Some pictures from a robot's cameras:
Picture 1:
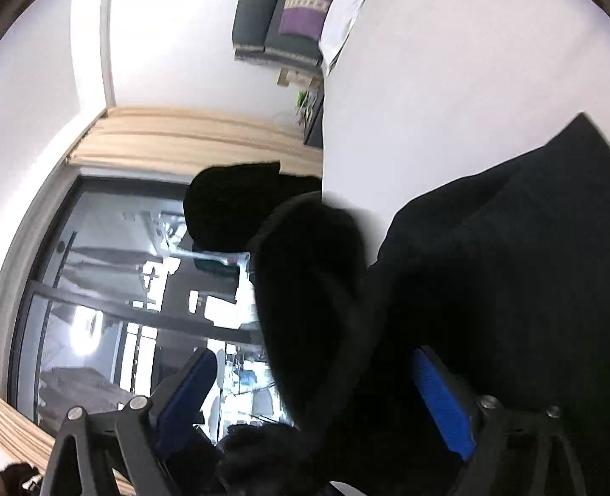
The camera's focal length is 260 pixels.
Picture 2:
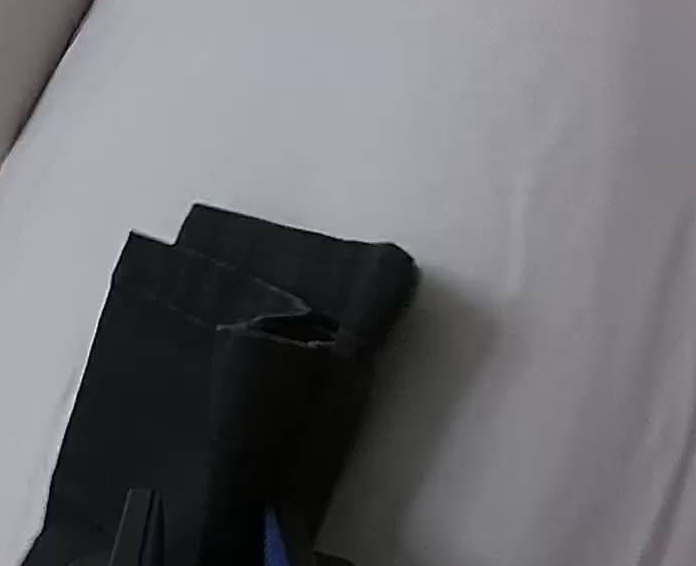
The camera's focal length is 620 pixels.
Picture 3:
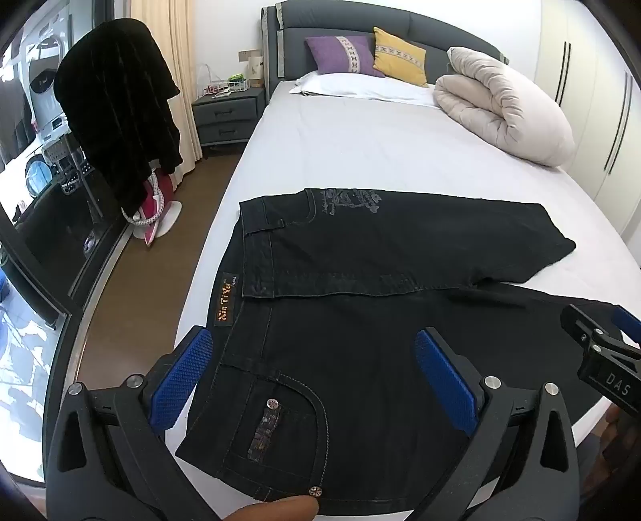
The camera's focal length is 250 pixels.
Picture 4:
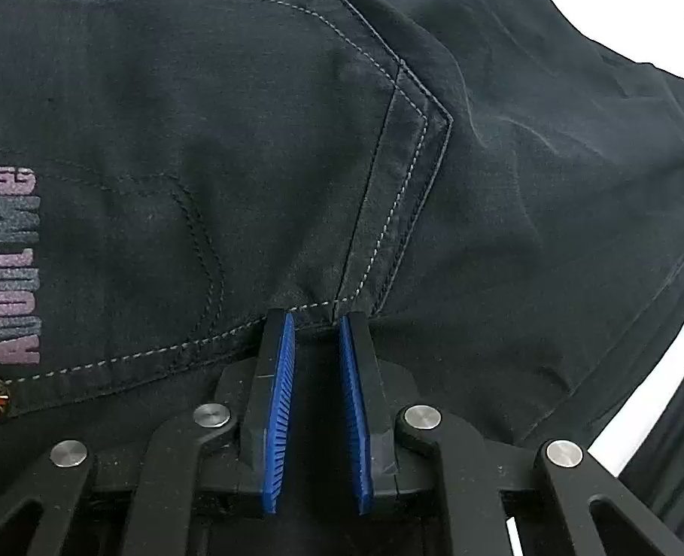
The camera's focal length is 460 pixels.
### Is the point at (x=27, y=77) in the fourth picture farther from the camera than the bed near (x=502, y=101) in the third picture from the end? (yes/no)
no

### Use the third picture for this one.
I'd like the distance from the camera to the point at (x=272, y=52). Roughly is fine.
4 feet

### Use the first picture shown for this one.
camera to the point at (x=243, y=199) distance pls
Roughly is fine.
5 feet

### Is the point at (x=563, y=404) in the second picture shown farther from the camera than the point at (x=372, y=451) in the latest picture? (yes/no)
yes

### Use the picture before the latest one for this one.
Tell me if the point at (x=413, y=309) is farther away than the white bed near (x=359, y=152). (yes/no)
no

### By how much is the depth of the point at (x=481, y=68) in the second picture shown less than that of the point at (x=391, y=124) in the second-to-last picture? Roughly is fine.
2 feet

